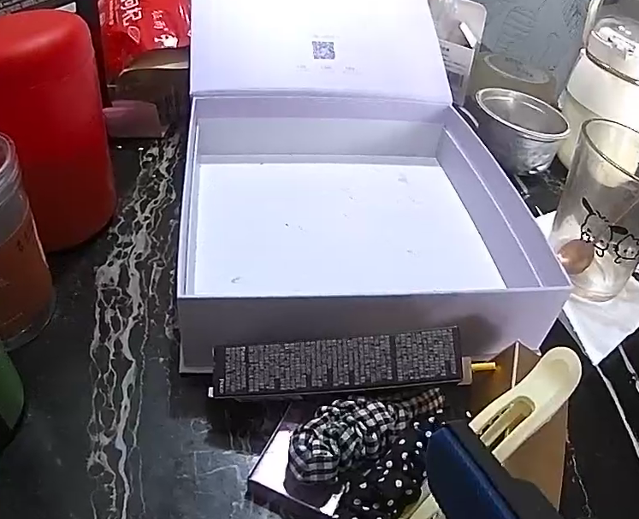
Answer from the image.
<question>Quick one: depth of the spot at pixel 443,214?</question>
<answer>16.0 inches</answer>
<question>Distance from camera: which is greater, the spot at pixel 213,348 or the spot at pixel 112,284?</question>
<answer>The spot at pixel 112,284</answer>
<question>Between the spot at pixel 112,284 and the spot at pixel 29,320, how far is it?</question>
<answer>2.5 inches</answer>
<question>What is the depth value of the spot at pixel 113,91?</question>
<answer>16.6 inches</answer>
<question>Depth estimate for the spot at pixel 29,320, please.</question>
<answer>10.5 inches</answer>
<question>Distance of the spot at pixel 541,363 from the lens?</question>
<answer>8.7 inches</answer>
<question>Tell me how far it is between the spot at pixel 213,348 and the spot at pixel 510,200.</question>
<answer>8.8 inches</answer>
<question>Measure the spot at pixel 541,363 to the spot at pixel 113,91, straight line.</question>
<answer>15.6 inches</answer>
